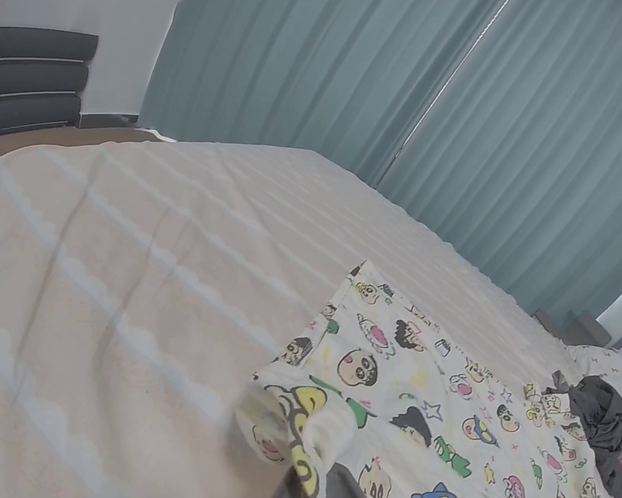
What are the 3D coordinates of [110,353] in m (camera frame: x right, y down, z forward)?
(-0.120, 0.056, 0.139)

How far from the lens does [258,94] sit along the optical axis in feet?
5.206

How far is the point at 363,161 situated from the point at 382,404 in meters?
1.436

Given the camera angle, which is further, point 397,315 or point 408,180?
point 408,180

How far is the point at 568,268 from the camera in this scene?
1335 mm

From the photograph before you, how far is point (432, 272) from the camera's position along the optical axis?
2.210 ft

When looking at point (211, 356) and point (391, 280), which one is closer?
point (211, 356)

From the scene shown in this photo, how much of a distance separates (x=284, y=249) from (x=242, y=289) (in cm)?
11.8

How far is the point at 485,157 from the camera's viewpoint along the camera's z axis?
1313 mm

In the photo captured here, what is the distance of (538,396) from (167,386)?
22.10 inches

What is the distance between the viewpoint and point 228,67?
1.592 m

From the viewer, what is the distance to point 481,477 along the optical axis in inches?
6.87

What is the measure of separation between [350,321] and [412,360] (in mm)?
84

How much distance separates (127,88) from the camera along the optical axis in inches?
68.60

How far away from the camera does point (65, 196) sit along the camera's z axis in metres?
0.237

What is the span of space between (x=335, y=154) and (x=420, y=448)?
4.977 ft

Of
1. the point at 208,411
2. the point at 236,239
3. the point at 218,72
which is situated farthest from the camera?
the point at 218,72

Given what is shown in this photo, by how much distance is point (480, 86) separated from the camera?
1225 mm

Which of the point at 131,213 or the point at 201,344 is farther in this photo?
the point at 131,213

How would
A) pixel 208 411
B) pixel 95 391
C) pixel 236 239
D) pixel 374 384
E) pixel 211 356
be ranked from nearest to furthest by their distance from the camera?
pixel 95 391
pixel 208 411
pixel 211 356
pixel 374 384
pixel 236 239

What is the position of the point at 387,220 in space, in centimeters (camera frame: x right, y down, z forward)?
(23.8, -9.4, 88.6)

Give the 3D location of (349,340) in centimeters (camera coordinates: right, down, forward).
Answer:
(3.8, 8.7, 26.4)
